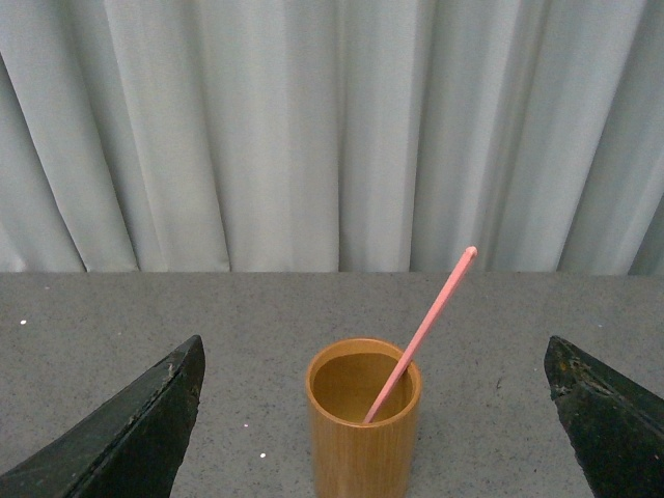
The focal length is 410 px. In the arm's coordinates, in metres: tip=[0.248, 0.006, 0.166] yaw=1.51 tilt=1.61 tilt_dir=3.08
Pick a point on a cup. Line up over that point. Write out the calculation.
Cup: pixel (360, 459)
Spot straight below the gripper: below the picture
Offset right in the picture: about 0.006 m
Offset up in the picture: about 0.103 m
Picture right, in the arm's axes = (cos(yaw), sin(yaw)) = (cos(1.51), sin(1.51)) = (0.061, 0.998)
Picture up, in the arm's axes = (-sin(yaw), cos(yaw)) = (-0.998, 0.061)
Move = offset right * picture right + offset up * picture up = 0.006 * (0.061, 0.998) + 0.103 * (-0.998, 0.061) = (-0.102, 0.012) m
Target = tip + move = (0.248, 0.006) + (-0.102, 0.012) = (0.146, 0.018) m
Distance to move = sqrt((-0.102)^2 + 0.012^2) = 0.103 m
Lined up already (within 0.02 m)? 0.103 >= 0.02, so no
